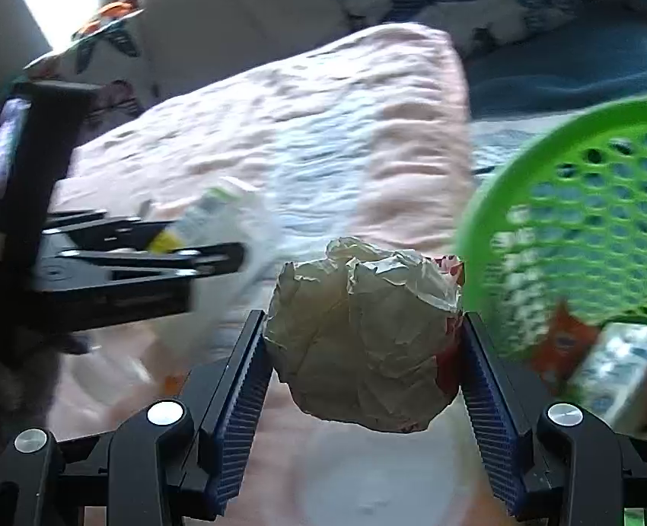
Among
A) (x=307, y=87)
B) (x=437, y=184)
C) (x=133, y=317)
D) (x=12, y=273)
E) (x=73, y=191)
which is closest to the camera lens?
(x=12, y=273)

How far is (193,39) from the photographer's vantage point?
1.143 metres

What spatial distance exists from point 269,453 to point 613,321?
1.130 ft

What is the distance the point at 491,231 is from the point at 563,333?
0.536 feet

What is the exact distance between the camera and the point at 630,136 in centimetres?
25.0

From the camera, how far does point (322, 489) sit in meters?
0.196

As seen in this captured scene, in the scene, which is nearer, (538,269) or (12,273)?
(12,273)

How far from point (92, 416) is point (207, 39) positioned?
3.642 ft

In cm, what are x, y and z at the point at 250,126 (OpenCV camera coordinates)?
(-7.6, -13.8, 46.3)

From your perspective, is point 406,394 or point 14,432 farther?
point 14,432

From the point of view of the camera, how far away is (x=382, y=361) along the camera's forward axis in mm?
107

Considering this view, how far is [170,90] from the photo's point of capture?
1.248 meters

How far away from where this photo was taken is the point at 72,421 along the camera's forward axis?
0.940 feet

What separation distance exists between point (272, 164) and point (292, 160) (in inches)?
0.76

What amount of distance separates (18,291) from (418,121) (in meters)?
0.297

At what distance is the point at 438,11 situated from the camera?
0.969 metres

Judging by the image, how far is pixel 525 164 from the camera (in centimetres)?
25.4

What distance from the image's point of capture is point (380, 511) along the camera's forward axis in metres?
0.178

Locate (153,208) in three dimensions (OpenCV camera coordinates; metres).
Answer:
(-0.152, -0.045, 0.397)

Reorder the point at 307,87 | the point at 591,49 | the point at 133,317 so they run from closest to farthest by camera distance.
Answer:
1. the point at 133,317
2. the point at 307,87
3. the point at 591,49

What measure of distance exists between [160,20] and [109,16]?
0.440 m

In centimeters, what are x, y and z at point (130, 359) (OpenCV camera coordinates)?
(-13.5, 7.0, 30.6)
